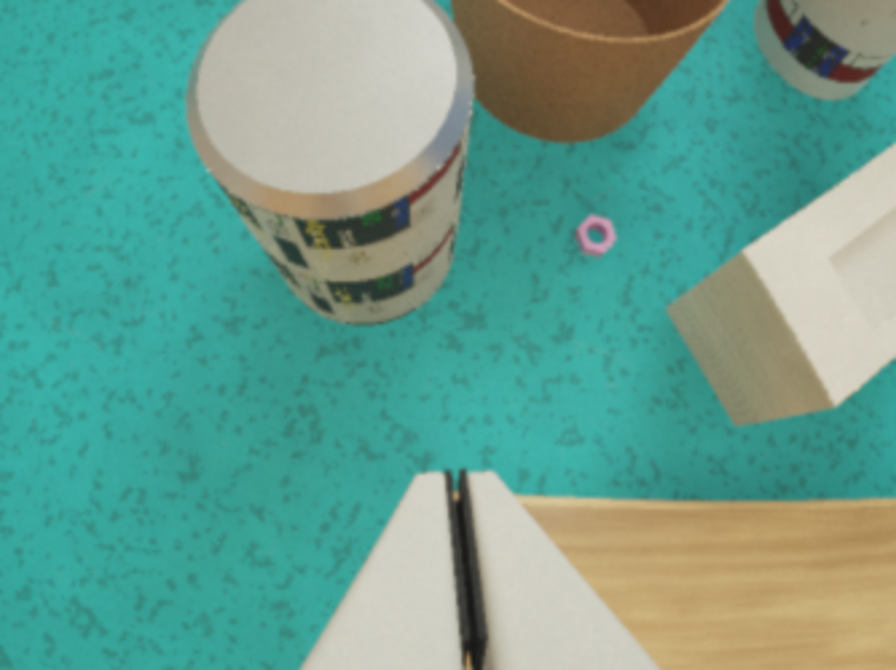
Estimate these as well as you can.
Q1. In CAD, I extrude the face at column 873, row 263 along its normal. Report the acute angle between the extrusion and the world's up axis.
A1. 0°.

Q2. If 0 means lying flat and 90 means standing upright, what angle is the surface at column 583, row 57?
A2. 85°.

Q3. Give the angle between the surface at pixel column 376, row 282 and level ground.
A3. 90°.

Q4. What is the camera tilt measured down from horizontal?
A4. 79°.

